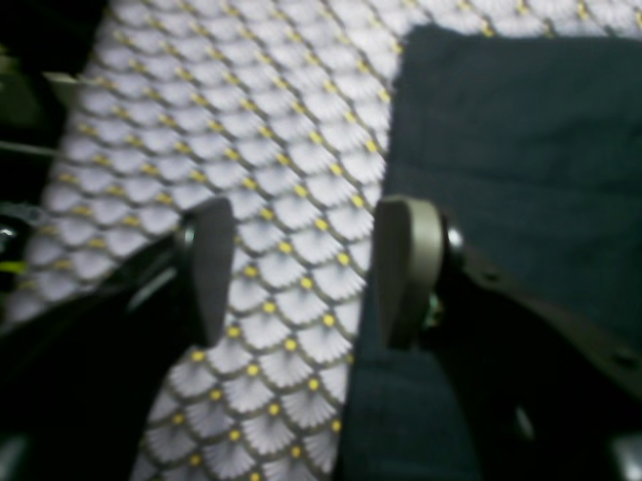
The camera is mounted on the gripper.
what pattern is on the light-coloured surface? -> fan or scallop shapes with yellow dots
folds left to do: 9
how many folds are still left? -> There are 9 folds left to do.
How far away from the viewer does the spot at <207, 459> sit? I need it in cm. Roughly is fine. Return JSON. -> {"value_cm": 22}
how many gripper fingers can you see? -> two
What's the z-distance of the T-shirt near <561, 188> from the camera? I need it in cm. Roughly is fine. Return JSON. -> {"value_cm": 23}
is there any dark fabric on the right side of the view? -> Yes, there's dark fabric on the right.
